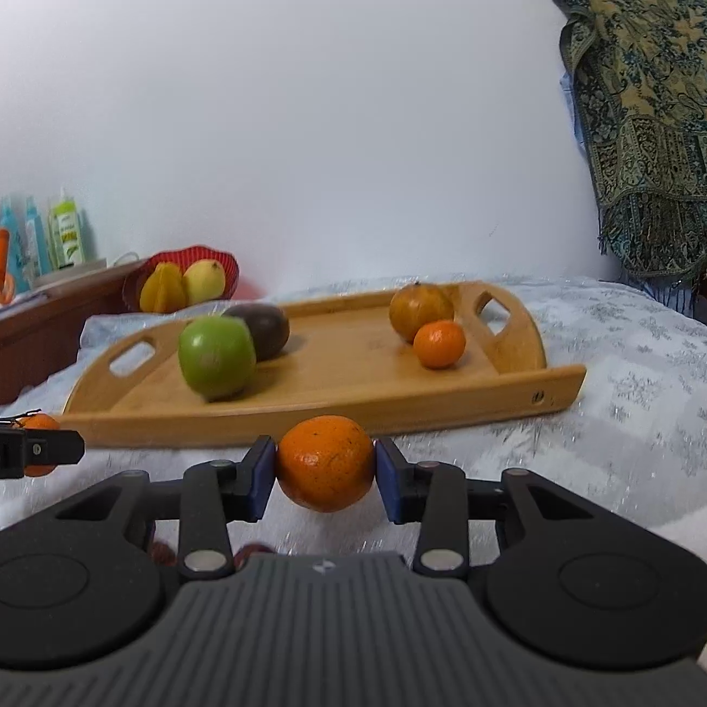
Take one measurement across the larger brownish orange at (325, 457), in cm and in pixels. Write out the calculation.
Real size ≈ 3.2 cm
Edges: (325, 415), (325, 512)
Size in pixels = 512 - 415 = 97 px
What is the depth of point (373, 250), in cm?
74.8
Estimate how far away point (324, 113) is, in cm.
67.5
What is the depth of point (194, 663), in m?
0.035
